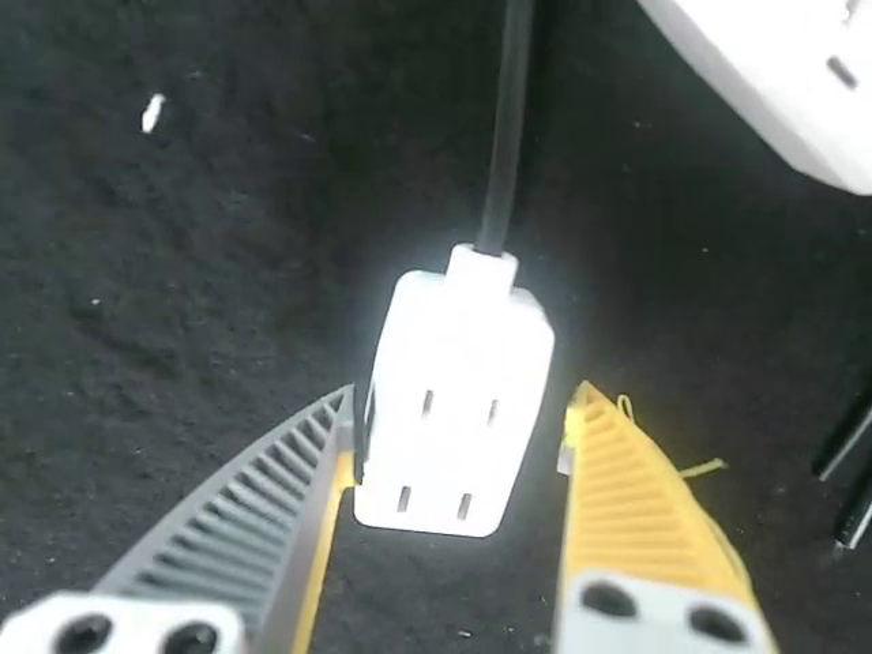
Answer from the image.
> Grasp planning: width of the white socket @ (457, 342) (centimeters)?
approx. 3.1 cm
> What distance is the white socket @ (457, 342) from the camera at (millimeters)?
approx. 109 mm
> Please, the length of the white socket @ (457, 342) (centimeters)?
approx. 5.5 cm
